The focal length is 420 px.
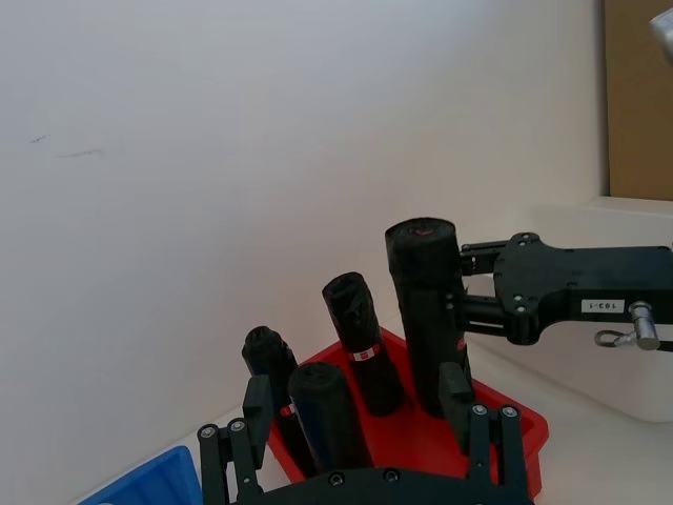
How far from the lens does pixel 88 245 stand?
42.7cm

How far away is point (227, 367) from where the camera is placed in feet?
1.722

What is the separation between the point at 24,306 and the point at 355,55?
1.551 feet

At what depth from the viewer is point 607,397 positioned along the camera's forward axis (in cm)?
37.4

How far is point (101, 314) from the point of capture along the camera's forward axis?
1.453 feet

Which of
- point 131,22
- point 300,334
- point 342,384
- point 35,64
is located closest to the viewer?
point 342,384

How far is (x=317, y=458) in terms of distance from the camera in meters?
0.292

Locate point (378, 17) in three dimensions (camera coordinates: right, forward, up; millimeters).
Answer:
(52, 542, 302)

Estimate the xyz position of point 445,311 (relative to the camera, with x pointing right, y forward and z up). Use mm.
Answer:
(73, 283, -45)

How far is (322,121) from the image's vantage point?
530 millimetres

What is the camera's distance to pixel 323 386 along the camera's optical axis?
0.273 meters

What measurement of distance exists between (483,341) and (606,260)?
0.286 m

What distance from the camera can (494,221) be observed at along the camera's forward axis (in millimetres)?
596

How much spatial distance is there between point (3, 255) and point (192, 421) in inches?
11.03

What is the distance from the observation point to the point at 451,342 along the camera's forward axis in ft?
0.967

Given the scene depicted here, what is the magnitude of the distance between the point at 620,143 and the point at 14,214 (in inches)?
37.24

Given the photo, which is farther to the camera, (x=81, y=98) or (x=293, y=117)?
(x=293, y=117)

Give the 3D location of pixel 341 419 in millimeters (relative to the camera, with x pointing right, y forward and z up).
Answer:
(2, 280, -117)

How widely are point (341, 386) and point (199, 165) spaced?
30.8cm

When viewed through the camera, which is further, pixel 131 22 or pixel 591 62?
pixel 591 62

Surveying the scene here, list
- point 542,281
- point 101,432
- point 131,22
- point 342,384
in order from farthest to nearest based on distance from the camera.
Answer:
1. point 101,432
2. point 131,22
3. point 342,384
4. point 542,281

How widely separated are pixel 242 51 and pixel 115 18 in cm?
12.8

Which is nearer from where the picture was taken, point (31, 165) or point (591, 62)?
point (31, 165)
